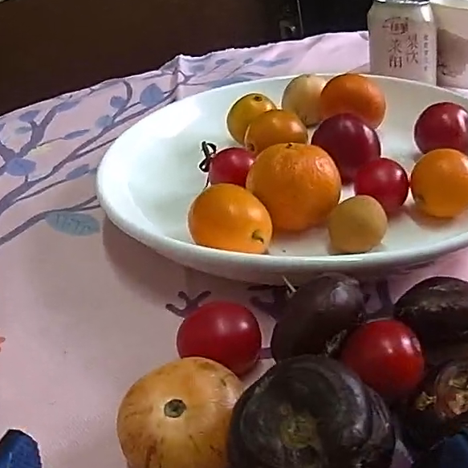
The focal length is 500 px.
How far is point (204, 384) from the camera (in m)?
0.152
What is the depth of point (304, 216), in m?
0.230
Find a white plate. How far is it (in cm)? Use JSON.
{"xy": [147, 181], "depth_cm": 29.1}
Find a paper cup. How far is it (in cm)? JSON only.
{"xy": [463, 21], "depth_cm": 36.6}
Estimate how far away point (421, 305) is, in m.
0.169
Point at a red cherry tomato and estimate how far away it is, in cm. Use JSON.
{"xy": [383, 181], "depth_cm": 23.6}
